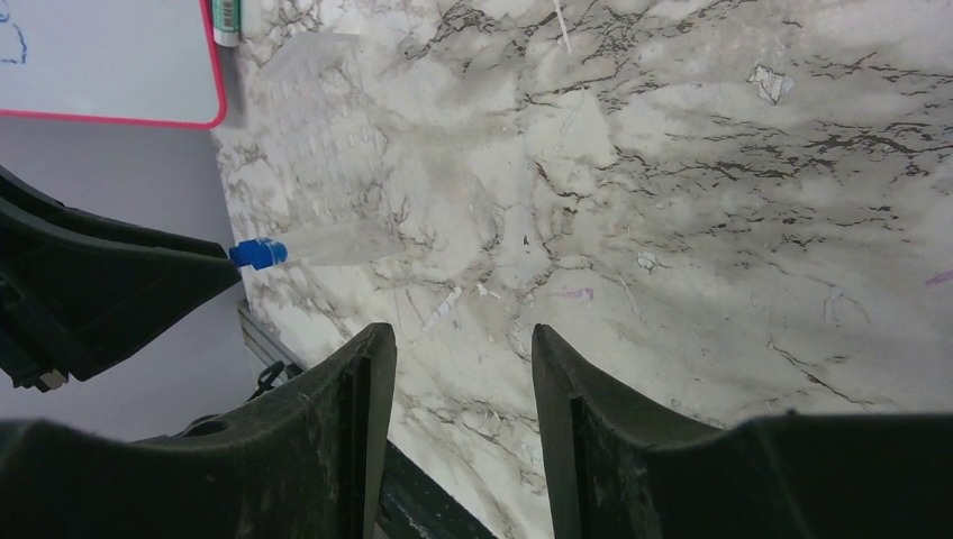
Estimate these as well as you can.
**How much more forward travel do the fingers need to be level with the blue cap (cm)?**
~10.0 cm

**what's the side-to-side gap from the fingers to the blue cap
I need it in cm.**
Left by 11.6 cm

